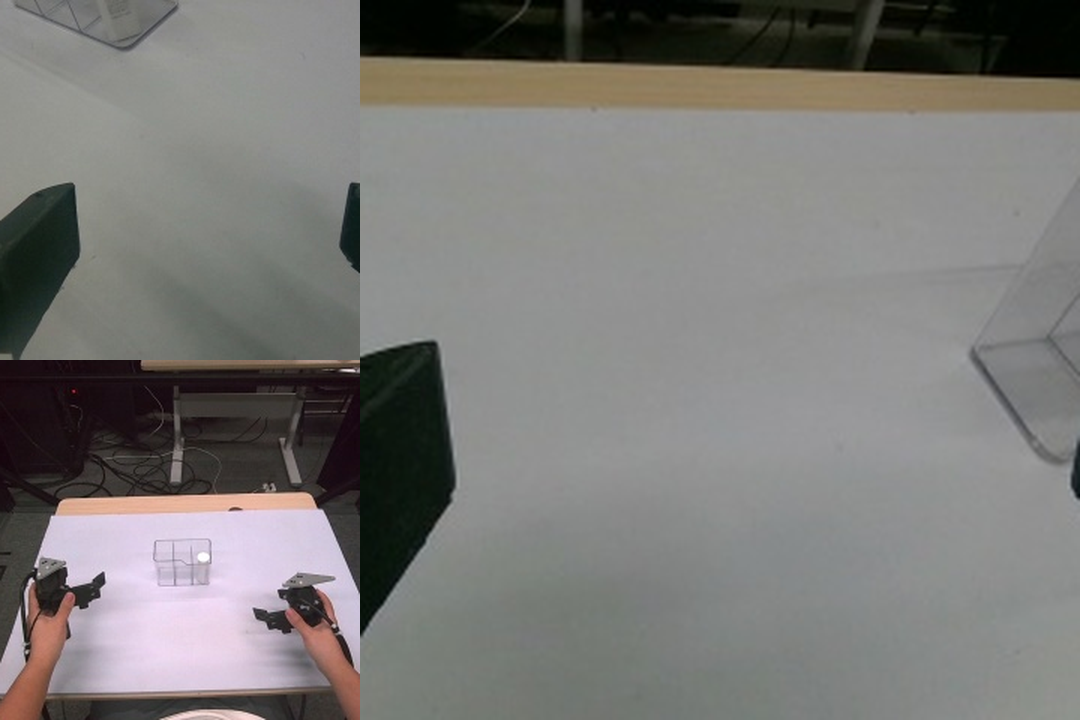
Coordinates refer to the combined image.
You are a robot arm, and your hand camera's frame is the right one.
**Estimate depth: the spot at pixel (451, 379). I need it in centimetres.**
21.6

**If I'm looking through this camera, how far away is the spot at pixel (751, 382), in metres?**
0.237

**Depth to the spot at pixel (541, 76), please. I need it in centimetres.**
40.4

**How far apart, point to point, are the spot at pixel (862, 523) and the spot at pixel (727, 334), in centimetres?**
8.8

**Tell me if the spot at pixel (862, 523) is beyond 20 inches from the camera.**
No.

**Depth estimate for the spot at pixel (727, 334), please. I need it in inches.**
9.9

